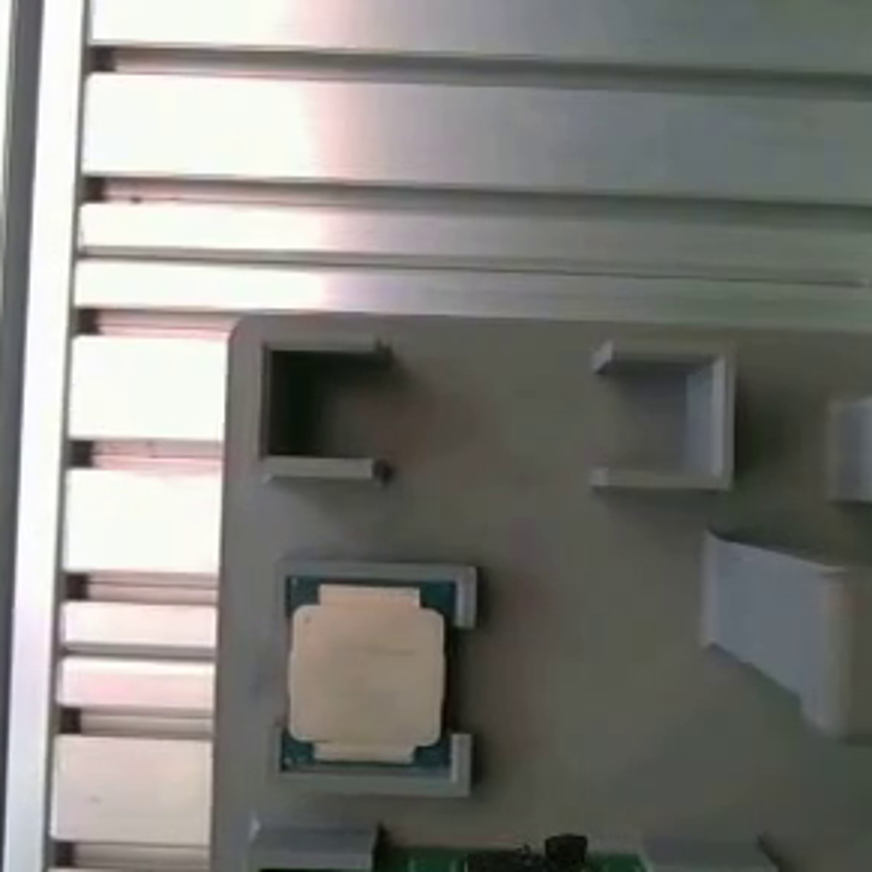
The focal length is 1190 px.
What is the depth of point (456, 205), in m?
0.359
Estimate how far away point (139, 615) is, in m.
0.356
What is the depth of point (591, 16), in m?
0.360
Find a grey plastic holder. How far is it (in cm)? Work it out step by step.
Pixel: (867, 645)
Edges: (823, 730), (852, 568)
Apparent span = √((852 - 823)² + (730 - 568)²) = 165 px
Real span ≈ 2.9 cm
Depth = focal length × real span / apparent span = 1190 × 2.9 / 165 = 20.9 cm
